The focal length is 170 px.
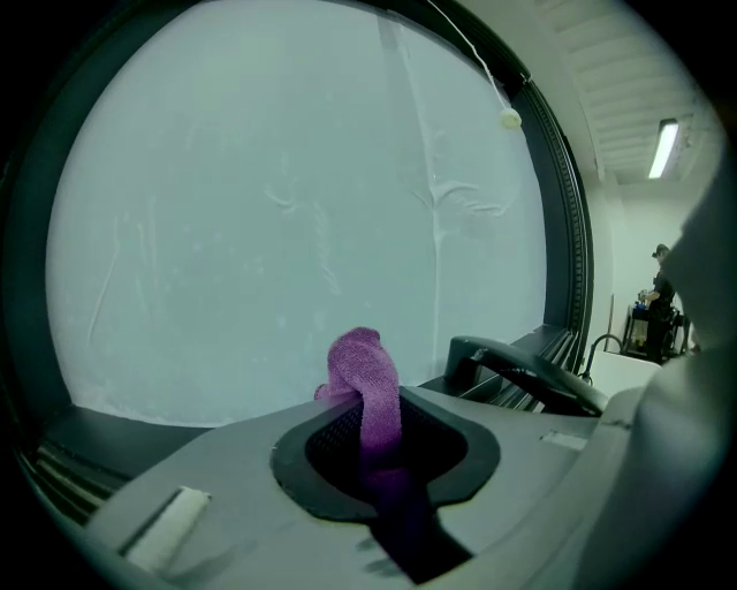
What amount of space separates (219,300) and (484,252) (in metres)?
0.249

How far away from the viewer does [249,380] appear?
0.314ft

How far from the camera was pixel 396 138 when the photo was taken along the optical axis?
121mm

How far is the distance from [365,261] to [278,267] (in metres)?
0.059

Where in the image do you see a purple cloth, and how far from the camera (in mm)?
[363,386], 93 mm

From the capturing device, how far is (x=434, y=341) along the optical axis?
15.7 cm

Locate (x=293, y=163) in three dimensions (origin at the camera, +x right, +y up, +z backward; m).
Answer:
(-0.052, 0.089, -0.094)

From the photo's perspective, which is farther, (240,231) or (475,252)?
(475,252)

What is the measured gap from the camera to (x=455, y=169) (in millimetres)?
151

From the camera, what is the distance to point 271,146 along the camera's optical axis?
0.282ft

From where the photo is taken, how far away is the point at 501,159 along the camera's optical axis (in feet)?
0.628

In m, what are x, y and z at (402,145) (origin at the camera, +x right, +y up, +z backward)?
(0.028, 0.133, -0.124)

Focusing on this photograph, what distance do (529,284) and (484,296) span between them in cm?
16.5

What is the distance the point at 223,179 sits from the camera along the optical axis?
0.078 m

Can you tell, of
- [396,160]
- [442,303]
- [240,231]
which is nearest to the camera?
[240,231]

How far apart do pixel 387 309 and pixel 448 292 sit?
69 millimetres

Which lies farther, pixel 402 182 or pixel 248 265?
pixel 402 182

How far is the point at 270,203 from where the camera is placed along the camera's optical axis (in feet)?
0.305
